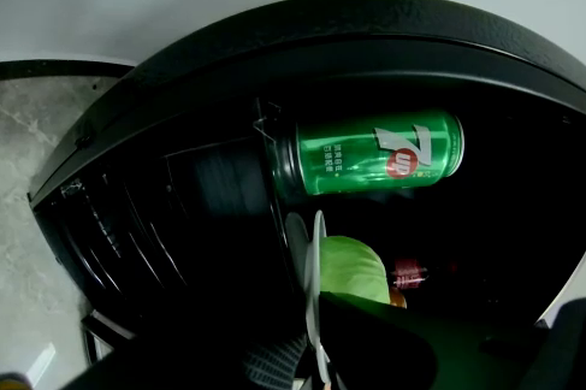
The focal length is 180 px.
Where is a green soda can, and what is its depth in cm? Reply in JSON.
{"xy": [374, 154], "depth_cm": 9.9}
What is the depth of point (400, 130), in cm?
9.5
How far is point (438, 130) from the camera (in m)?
0.092
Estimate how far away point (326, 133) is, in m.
0.100
